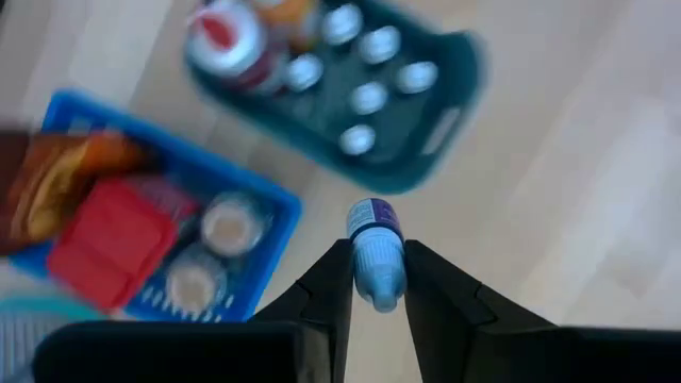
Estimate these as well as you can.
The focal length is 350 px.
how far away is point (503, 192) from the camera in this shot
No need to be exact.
roughly 26 cm
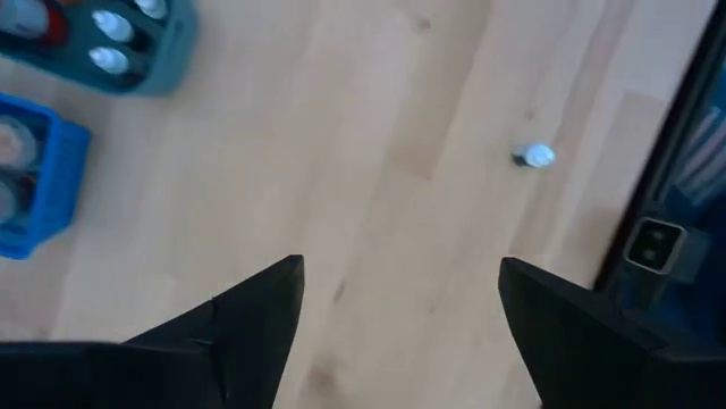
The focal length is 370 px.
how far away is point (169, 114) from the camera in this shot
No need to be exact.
roughly 31 cm
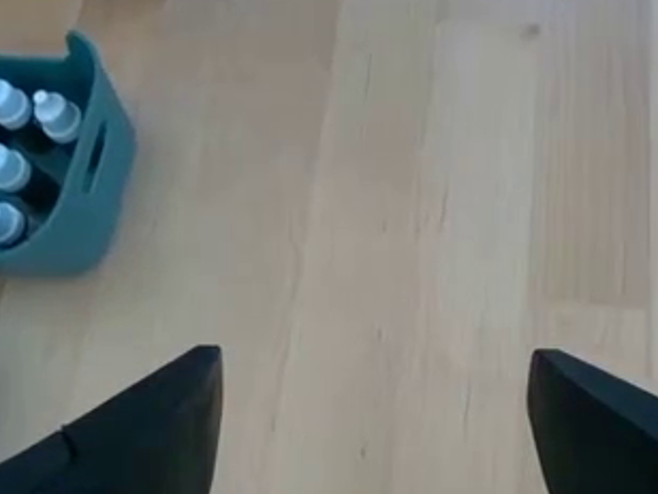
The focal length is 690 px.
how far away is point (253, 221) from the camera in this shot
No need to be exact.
roughly 31 cm
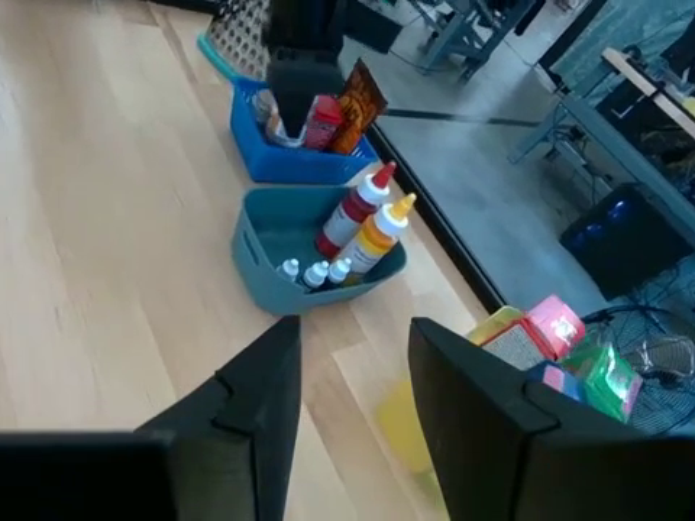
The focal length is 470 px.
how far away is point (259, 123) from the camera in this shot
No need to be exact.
roughly 50 cm
